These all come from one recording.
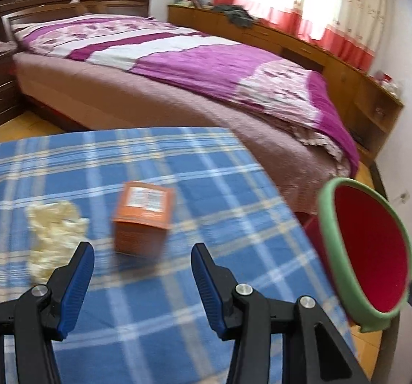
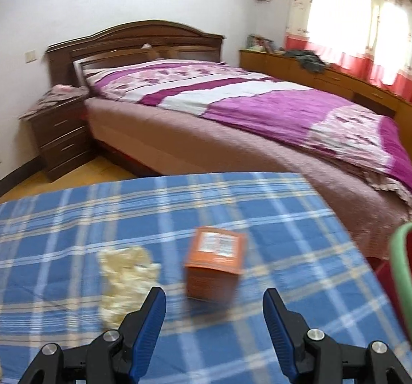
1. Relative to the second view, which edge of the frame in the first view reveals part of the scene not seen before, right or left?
right
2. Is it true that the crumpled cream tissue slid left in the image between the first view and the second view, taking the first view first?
no
